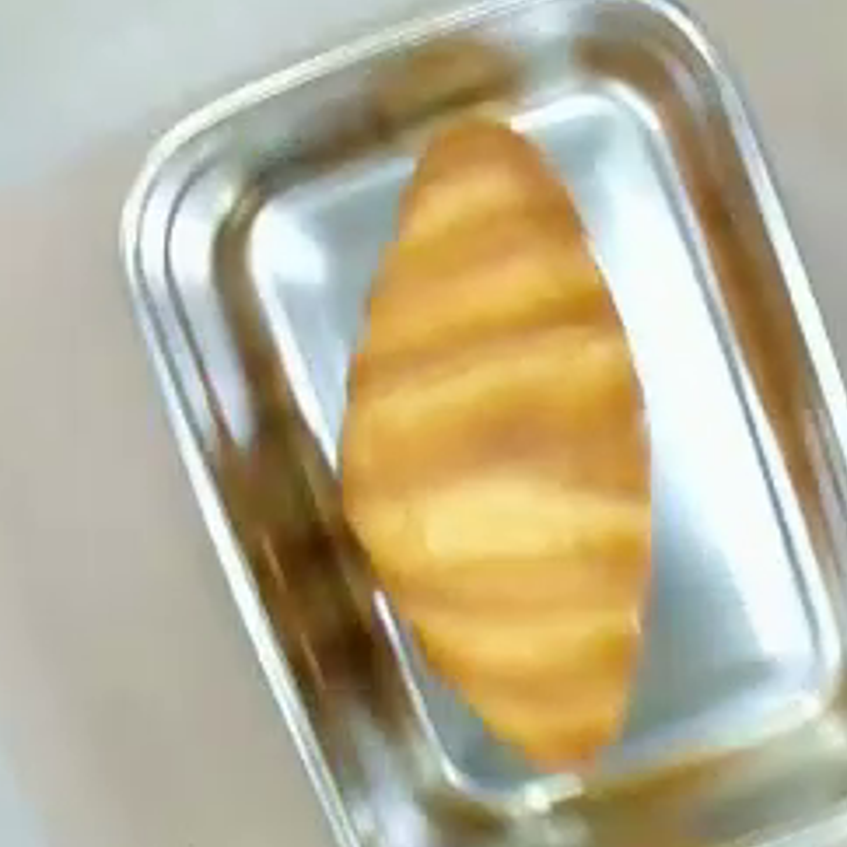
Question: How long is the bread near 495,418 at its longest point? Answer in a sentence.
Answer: I'd put the bread near 495,418 at 13.2 cm.

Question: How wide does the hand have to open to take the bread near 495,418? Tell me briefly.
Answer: 6.3 cm or so.

